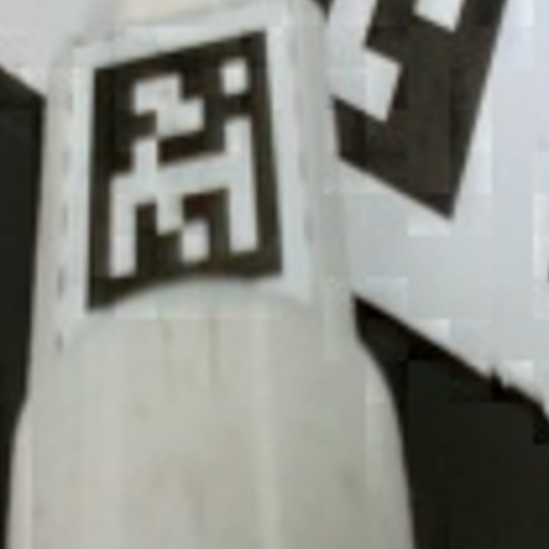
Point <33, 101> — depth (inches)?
approx. 5in
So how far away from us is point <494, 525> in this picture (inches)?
approx. 4in
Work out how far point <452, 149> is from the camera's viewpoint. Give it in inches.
approx. 5in
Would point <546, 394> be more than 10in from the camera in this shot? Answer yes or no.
no
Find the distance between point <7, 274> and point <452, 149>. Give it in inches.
approx. 3in
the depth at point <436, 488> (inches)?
approx. 4in
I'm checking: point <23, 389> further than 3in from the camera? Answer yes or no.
yes
